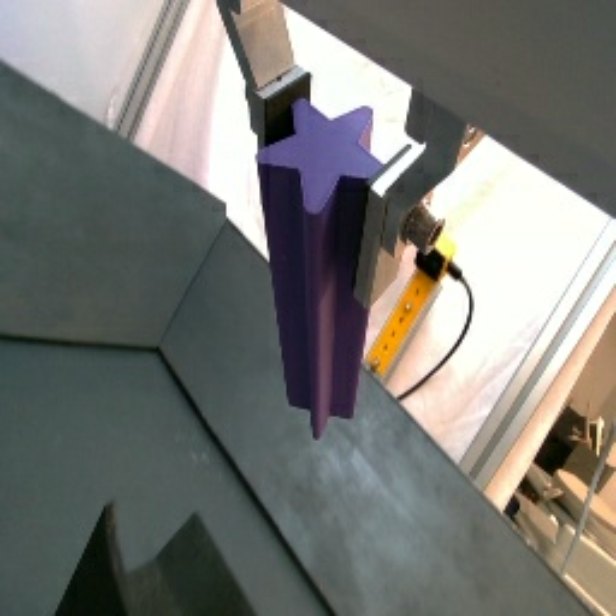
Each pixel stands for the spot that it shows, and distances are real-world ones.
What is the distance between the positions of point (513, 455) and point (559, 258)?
21.4 cm

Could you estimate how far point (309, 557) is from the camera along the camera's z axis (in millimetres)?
401

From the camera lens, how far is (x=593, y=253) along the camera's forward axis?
0.49 metres

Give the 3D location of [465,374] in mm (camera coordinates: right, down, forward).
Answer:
(246, 71, 559)

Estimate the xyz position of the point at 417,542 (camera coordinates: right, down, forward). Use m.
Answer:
(0.130, 0.193, 0.416)

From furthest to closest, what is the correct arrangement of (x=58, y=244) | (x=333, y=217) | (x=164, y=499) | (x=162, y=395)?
1. (x=162, y=395)
2. (x=58, y=244)
3. (x=164, y=499)
4. (x=333, y=217)

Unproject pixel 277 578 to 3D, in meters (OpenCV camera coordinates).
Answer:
(-0.023, 0.202, 0.377)

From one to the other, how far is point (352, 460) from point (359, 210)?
1.234 feet

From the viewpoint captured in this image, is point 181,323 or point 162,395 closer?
point 162,395

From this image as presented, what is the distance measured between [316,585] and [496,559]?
0.20 m

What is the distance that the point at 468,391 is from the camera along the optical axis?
0.56 m

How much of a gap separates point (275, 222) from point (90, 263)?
1.281 feet

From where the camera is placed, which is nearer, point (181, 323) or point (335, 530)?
point (335, 530)

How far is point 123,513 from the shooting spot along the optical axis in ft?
1.04

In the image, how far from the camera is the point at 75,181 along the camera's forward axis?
0.43m

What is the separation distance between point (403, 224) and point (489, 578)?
41.6 cm

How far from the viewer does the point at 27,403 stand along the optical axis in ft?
1.09

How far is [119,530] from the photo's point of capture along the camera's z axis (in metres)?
0.30

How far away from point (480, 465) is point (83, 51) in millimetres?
1005

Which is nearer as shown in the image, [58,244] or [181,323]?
[58,244]

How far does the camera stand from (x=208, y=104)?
85.5 cm

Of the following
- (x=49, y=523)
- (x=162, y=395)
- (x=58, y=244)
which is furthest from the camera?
(x=162, y=395)

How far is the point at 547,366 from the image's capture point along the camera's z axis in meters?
0.49
